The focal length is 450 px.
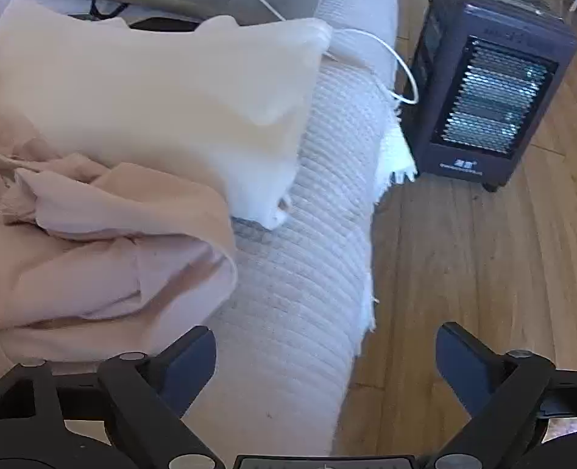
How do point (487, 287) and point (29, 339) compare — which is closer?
point (29, 339)

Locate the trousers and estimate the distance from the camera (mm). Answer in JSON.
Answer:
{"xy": [22, 254], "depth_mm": 267}

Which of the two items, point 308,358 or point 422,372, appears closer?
point 308,358

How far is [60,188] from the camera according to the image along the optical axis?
259 mm

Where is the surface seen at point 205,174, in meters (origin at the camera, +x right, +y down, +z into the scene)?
(-0.054, -0.038, 0.288)

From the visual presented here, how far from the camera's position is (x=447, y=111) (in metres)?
0.82

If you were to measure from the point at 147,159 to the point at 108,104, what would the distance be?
6.0 cm

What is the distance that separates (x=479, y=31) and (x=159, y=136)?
639mm

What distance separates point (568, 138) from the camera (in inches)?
46.70

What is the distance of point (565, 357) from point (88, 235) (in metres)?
0.82

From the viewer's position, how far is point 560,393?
7.5cm

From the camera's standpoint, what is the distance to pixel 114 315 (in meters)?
0.26

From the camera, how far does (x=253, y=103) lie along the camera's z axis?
0.31 meters

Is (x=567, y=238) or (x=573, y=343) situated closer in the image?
(x=573, y=343)

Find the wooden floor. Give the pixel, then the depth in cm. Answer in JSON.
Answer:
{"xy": [540, 266], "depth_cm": 85.7}

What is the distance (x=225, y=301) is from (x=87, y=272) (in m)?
0.09

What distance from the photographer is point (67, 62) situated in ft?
1.12

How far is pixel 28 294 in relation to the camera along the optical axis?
0.25 meters

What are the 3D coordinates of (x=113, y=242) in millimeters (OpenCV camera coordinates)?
(-108, 5, 266)

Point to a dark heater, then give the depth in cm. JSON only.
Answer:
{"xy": [491, 95], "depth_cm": 77.6}
